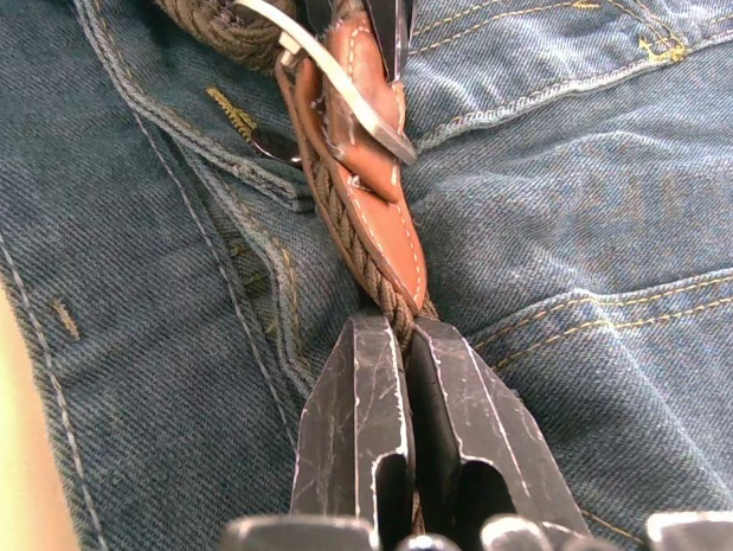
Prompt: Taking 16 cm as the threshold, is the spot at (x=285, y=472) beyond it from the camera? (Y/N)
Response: N

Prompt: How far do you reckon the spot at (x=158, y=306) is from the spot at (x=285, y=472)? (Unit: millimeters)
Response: 45 mm

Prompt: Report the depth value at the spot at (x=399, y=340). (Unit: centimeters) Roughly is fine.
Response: 9 cm

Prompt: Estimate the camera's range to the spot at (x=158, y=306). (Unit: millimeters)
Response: 102 mm

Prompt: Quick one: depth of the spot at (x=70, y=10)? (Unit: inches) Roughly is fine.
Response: 5 in

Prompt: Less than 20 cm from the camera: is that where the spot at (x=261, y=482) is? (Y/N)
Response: Y

